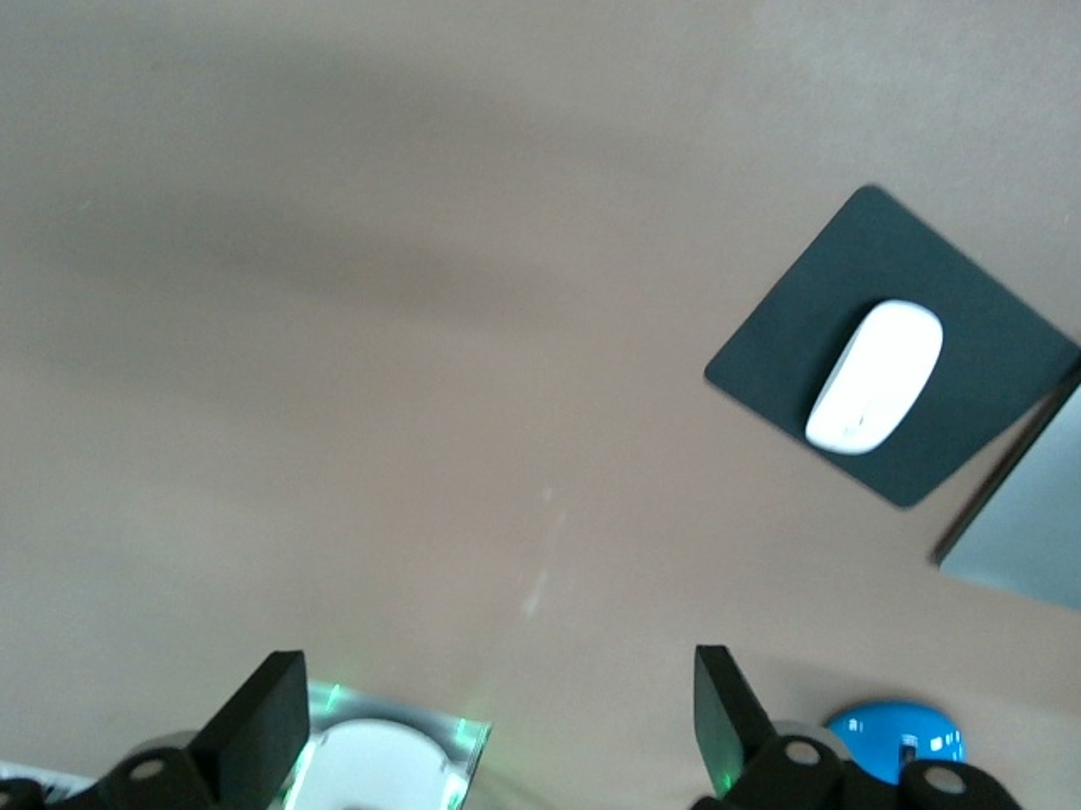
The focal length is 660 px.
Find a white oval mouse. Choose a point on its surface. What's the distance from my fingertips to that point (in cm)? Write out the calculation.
Where the fingertips would meet: pixel (504, 659), depth ≈ 16.4 cm
White oval mouse: pixel (887, 361), depth ≈ 42.1 cm
Ahead = object depth − fingertip depth = 42.1 − 16.4 = 25.7 cm
Right of the fingertips ≈ 23.1 cm
Down from the fingertips ≈ -9.5 cm
Distance = √(ahead² + right² + down²) = √(25.7² + 23.1² + (-9.5)²) = 35.8 cm
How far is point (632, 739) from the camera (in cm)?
66.5
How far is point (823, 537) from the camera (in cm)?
52.6
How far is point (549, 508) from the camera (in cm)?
53.0
